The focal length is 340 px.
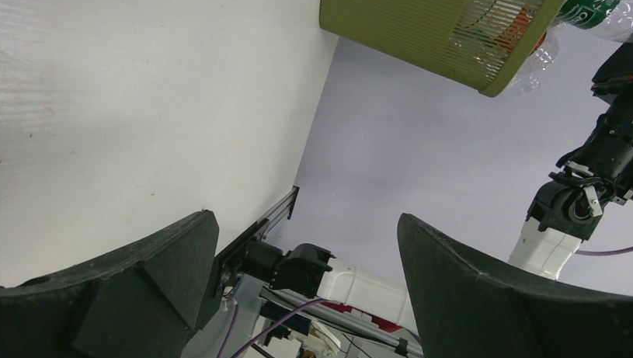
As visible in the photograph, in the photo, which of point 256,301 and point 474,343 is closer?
point 474,343

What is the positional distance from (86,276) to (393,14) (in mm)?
501

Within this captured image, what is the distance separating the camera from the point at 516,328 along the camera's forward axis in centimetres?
5.9

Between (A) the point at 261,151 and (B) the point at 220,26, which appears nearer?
(B) the point at 220,26

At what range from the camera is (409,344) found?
0.870 m

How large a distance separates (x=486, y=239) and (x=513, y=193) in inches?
5.03

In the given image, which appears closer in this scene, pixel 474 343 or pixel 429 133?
pixel 474 343

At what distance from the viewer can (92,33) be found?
0.569 feet

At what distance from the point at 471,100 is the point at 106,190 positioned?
2.400ft

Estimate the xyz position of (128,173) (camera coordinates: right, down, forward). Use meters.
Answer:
(-0.134, -0.004, 0.238)

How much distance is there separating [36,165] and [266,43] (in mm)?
271

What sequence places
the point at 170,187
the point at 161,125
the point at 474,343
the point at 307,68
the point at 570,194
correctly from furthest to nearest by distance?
1. the point at 307,68
2. the point at 570,194
3. the point at 170,187
4. the point at 161,125
5. the point at 474,343

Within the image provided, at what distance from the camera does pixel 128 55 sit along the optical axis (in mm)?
201

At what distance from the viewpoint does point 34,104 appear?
158mm

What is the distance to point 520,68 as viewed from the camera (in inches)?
18.31

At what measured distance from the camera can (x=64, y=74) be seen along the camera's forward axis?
0.168 meters

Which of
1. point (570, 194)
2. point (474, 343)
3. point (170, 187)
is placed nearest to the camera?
point (474, 343)

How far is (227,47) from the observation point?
306 mm

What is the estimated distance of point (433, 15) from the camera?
452 mm

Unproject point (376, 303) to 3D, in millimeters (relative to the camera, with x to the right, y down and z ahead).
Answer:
(100, 208, 560)

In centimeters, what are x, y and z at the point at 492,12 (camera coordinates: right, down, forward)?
(22.4, -21.2, 42.7)

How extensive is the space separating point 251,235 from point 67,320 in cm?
53.9

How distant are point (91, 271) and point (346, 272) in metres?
0.520
